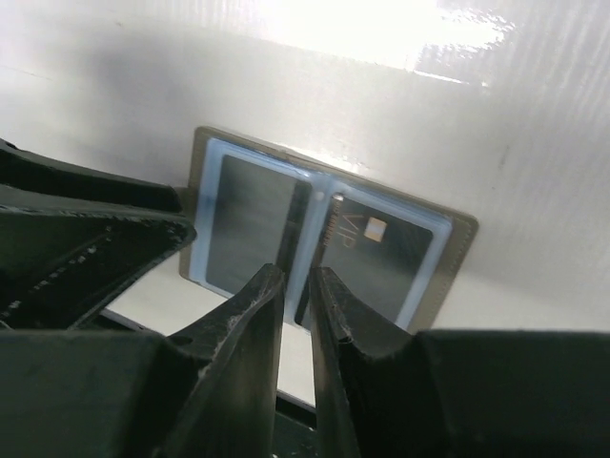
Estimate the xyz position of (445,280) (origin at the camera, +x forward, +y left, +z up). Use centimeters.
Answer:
(18.7, -7.2, -2.7)

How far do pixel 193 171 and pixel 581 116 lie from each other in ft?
0.63

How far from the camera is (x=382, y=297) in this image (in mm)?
195

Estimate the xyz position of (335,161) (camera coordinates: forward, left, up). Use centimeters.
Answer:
(19.1, -1.7, 3.3)

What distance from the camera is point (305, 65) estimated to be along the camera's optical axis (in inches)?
7.12

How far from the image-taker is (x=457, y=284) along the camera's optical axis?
0.623 ft

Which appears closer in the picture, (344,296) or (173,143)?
(344,296)

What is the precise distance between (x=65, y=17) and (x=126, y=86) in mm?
54

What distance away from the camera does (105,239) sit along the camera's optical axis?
0.514ft

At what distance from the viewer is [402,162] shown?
18.0 cm

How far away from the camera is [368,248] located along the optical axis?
19.0 centimetres

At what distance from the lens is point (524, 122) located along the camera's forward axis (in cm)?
15.7

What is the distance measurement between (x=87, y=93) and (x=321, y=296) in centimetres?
21.4

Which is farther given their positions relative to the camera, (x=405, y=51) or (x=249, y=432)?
(x=405, y=51)

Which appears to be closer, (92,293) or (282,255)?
(92,293)

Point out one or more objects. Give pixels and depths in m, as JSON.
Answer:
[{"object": "card", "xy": [294, 243], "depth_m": 0.204}]

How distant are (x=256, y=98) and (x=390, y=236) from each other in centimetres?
9.8

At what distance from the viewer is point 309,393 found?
0.25m
